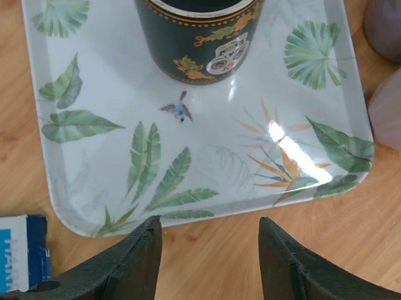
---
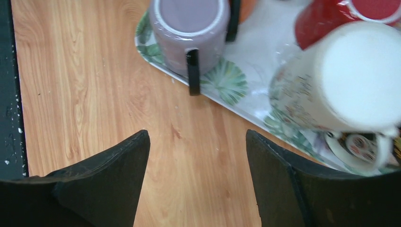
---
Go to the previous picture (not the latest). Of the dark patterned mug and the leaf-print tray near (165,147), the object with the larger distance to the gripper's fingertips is the leaf-print tray.
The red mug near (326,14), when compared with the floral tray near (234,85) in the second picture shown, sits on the right.
